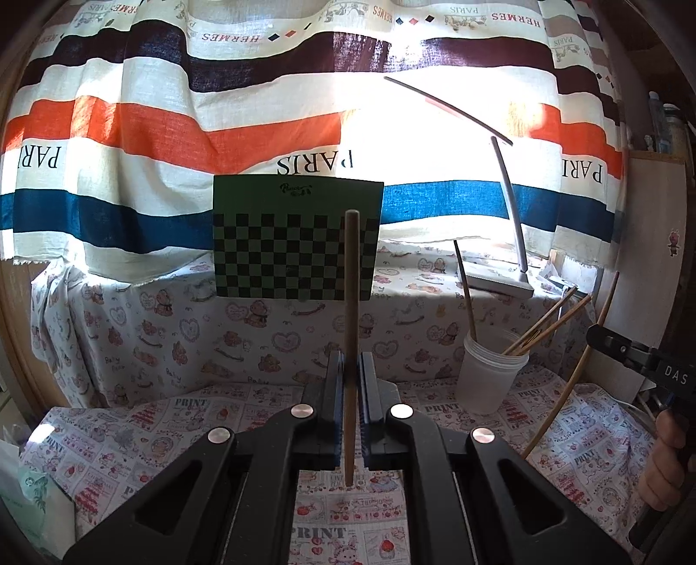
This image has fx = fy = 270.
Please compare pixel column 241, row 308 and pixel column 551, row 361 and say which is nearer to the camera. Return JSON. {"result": "pixel column 241, row 308"}
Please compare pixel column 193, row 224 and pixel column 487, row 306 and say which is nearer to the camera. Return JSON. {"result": "pixel column 193, row 224"}
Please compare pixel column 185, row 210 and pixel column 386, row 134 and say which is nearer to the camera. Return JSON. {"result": "pixel column 185, row 210"}
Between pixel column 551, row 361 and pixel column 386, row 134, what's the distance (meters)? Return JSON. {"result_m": 0.547}
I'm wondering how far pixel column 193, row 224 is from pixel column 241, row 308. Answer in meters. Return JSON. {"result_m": 0.130}
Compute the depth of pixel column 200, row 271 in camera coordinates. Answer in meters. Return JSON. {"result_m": 0.320}
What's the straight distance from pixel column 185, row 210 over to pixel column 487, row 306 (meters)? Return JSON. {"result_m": 0.443}
